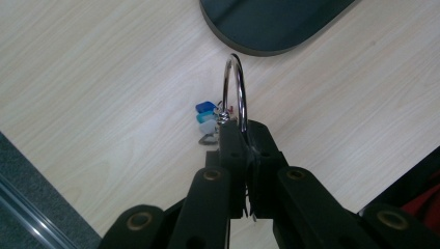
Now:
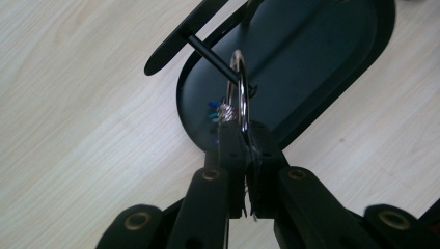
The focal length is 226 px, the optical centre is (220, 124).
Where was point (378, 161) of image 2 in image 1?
[412, 70]
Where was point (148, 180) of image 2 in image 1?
[161, 72]
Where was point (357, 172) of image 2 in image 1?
[387, 81]
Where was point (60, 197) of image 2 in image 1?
[70, 86]
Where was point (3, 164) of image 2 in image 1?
[13, 46]
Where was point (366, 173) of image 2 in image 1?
[397, 83]
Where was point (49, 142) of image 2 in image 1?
[59, 26]
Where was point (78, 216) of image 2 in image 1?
[87, 106]
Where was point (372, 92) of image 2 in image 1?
out of view
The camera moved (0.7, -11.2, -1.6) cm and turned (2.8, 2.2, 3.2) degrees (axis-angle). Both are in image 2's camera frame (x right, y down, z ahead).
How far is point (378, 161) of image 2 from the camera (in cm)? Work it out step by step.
In image 1: (412, 70)
Lens distortion: small
Corrected for the turn = (412, 70) rotated by (-2.8, -2.2, -3.2) degrees = (393, 73)
Shift in y = 73 - 161 = -88 px
Pixels from centre = 73 - 124 = -51 px
Depth = (focal length * move down - pixels from centre * move ahead) / shift = (226 * (-11.2) - (-51) * (-1.6)) / (-88) = (-2531.2 - 81.6) / (-88) = -2612.8 / (-88) = 29.7 cm
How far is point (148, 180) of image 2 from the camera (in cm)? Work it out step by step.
In image 1: (161, 72)
Lens distortion: small
Corrected for the turn = (161, 72) rotated by (-2.8, -2.2, -3.2) degrees = (150, 87)
Shift in y = 87 - 180 = -93 px
Pixels from centre = 87 - 124 = -37 px
Depth = (focal length * move down - pixels from centre * move ahead) / shift = (226 * (-11.2) - (-37) * (-1.6)) / (-93) = (-2531.2 - 59.2) / (-93) = -2590.4 / (-93) = 27.9 cm
